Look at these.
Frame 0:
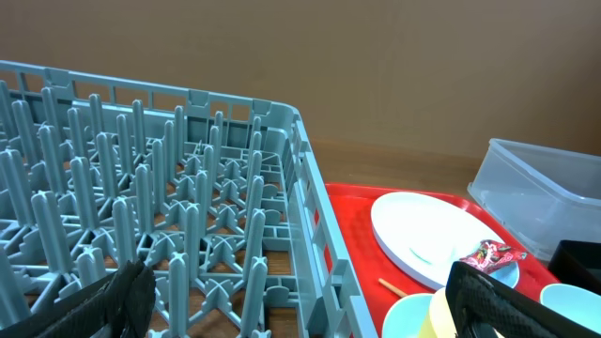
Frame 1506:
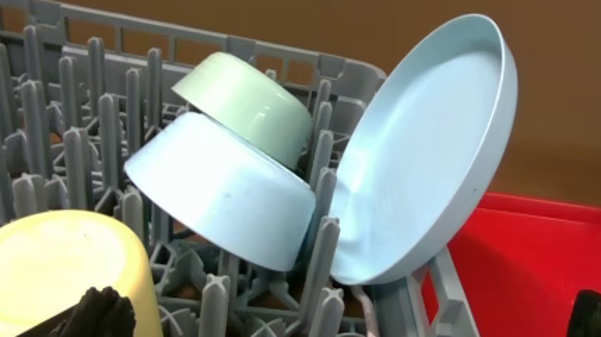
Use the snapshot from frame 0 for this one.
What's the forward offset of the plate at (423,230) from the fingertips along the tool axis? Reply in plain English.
Along the gripper's pointing direction, the plate at (423,230) lies ahead of the fingertips by 27.0 cm.
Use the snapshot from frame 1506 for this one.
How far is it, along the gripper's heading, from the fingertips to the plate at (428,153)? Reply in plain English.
Looking down the gripper's axis, the fingertips are behind the plate at (428,153) by 20.2 cm.
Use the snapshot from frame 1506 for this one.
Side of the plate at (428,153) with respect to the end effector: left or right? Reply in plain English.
With respect to the fingers, the plate at (428,153) is located on the right.
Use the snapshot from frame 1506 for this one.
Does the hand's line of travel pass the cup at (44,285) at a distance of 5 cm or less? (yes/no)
no
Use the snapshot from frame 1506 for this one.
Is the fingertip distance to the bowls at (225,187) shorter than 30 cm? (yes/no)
yes
